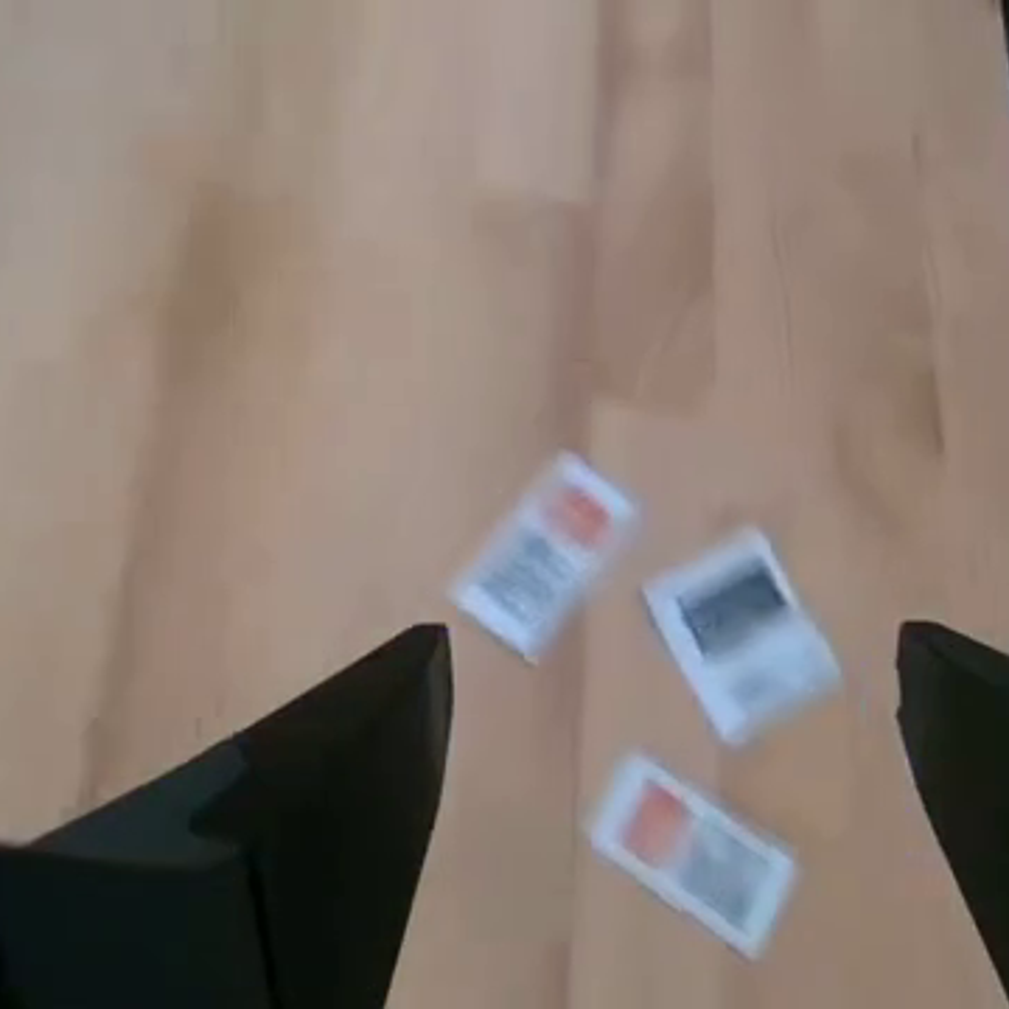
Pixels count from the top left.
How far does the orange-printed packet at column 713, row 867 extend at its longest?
6.5 centimetres
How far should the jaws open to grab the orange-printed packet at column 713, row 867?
3.2 centimetres
